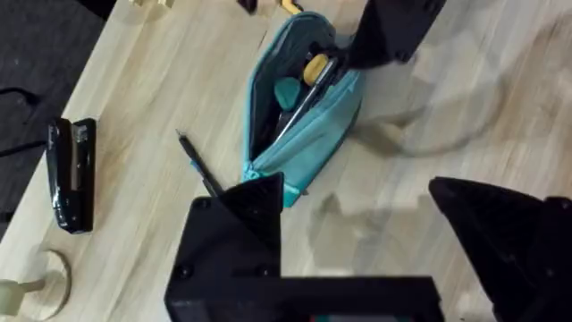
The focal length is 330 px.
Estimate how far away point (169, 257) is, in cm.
44.7
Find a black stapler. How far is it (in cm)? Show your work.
Position in the image: (70, 152)
Endpoints: (68, 231), (71, 123)
Apparent span = √((71 − 68)² + (231 − 123)²) = 108 px
Real span ≈ 16.6 cm
Depth = focal length × real span / apparent span = 330 × 16.6 / 108 = 50.7 cm
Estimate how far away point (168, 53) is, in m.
0.53
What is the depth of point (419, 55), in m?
0.40
